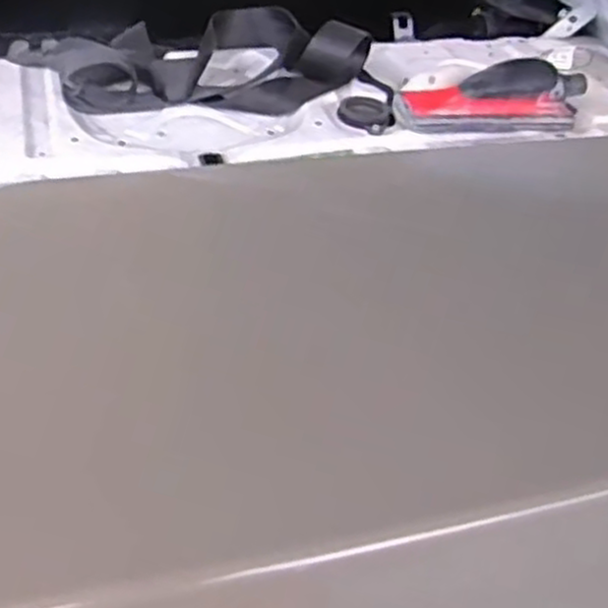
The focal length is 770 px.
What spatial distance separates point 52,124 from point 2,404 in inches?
12.79

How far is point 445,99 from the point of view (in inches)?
33.60

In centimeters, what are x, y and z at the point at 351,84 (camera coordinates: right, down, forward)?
(5.8, -26.5, 91.4)

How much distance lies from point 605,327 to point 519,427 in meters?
0.090

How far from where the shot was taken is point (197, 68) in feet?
2.836

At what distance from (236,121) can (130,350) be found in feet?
1.080

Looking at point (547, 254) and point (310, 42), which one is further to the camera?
point (310, 42)

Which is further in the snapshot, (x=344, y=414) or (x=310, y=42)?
(x=310, y=42)

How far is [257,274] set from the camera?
637 mm

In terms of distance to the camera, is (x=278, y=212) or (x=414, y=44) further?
(x=414, y=44)

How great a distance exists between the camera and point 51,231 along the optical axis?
1.978ft

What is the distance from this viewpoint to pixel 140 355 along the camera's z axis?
2.079 ft

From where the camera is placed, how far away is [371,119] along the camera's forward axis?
0.850 metres

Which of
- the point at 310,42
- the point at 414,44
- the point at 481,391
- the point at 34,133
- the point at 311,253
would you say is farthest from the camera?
the point at 414,44

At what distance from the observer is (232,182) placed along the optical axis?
24.77 inches

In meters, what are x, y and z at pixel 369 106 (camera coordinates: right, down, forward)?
(0.075, -0.226, 0.870)

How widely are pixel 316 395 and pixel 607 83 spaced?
619 millimetres

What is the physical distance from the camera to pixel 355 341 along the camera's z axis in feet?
2.030

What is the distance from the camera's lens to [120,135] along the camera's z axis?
0.804m

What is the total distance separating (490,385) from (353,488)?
5.24 inches

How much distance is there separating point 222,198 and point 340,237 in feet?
0.339

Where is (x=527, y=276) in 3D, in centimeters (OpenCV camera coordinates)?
(16.2, -2.0, 56.1)

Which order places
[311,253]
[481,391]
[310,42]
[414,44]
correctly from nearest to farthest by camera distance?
1. [481,391]
2. [311,253]
3. [310,42]
4. [414,44]
